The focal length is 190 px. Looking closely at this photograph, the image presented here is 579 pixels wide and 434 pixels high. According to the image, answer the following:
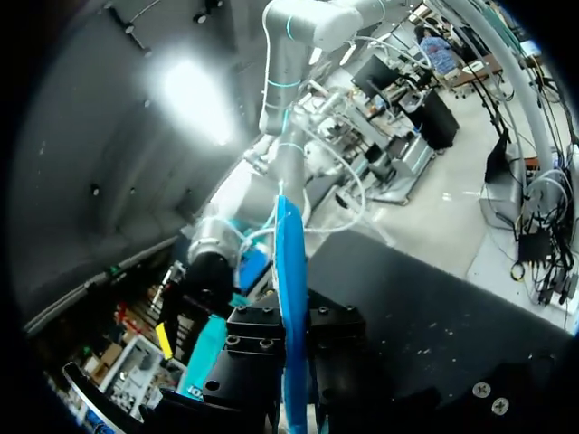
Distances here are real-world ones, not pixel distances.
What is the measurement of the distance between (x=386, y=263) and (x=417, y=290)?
0.11 metres

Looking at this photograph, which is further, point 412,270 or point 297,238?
point 412,270

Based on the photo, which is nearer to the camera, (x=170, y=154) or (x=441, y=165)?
(x=441, y=165)

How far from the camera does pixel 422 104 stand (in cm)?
126.4

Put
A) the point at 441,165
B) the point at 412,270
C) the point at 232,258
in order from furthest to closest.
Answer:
the point at 441,165 → the point at 232,258 → the point at 412,270

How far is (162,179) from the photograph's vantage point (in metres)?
3.03

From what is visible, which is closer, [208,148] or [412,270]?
[412,270]

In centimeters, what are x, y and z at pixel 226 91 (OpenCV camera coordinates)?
(-118.4, -225.1, 258.0)

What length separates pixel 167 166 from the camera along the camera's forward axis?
115.68 inches

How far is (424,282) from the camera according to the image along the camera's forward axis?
23.5 cm

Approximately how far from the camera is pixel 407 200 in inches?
62.23

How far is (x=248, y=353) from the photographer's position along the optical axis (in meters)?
0.06

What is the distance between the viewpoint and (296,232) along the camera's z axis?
0.325 feet

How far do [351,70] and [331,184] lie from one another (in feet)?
16.02

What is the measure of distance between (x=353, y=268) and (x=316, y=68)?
5.40m

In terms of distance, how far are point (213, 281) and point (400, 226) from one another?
5.279 ft

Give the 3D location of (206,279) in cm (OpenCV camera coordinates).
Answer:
(-13.2, 8.6, 25.4)

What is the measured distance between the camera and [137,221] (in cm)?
293.4

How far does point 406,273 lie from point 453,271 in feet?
2.86

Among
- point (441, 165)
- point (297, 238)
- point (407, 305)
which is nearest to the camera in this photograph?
point (297, 238)

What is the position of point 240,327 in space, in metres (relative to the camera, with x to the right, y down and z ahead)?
(-0.025, 0.048, 0.075)

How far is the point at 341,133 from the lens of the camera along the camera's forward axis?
3701mm

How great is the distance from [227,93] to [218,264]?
346.3 cm
